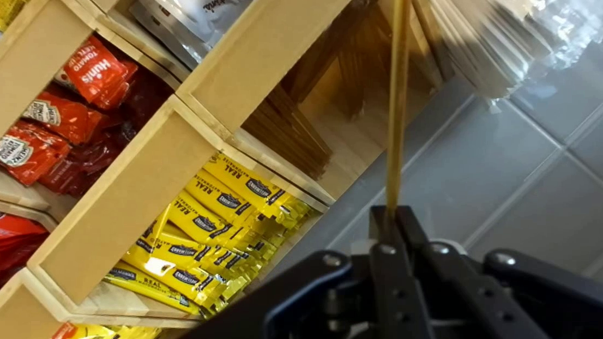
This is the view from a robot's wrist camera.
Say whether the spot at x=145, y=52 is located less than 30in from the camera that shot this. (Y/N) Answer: Y.
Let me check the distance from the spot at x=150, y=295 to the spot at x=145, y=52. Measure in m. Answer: About 0.203m.
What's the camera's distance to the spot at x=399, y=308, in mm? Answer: About 90mm.
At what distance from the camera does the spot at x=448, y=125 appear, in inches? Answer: About 16.7in.
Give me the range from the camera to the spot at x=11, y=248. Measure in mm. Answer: About 321mm.
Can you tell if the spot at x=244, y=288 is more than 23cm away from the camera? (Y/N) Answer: Y.
